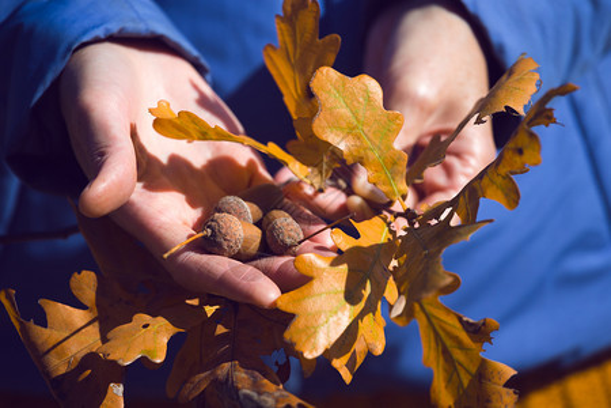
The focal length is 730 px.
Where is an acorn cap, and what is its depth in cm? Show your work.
Position in the image: (223, 234)
Opposite edges: (217, 212), (227, 256)
Apparent span = √((227 − 217)² + (256 − 212)²) = 45 px
Real span ≈ 1.8 cm
Depth = focal length × real span / apparent span = 730 × 1.8 / 45 = 29.2 cm
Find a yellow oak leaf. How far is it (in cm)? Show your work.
Position in the image: (344, 298)
Opposite edges: (312, 358), (378, 216)
Apparent span = √((378 − 312)² + (358 − 216)²) = 157 px
Real span ≈ 5.5 cm
Depth = focal length × real span / apparent span = 730 × 5.5 / 157 = 25.6 cm
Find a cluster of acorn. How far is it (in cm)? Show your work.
Position in the image: (249, 226)
Opposite edges: (163, 256), (293, 219)
Apparent span = √((293 − 163)² + (256 − 219)²) = 135 px
Real span ≈ 5.8 cm
Depth = focal length × real span / apparent span = 730 × 5.8 / 135 = 31.4 cm
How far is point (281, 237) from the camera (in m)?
0.308
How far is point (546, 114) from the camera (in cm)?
24.9
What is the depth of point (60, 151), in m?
0.385
